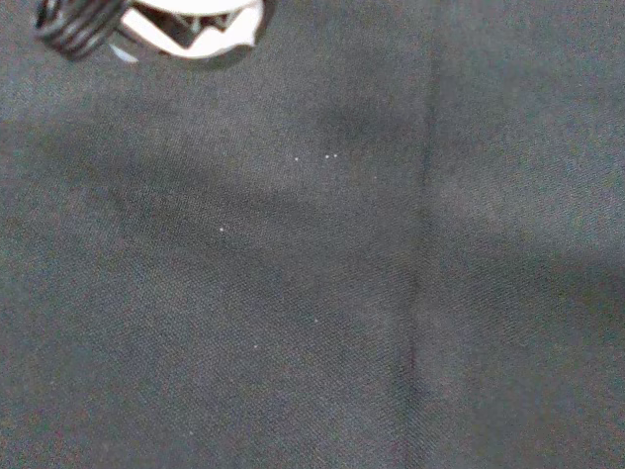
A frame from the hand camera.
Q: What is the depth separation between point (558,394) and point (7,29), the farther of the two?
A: Depth difference is 29 millimeters.
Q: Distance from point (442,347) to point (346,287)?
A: 31 millimeters
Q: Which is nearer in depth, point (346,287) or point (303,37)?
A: It's point (346,287).
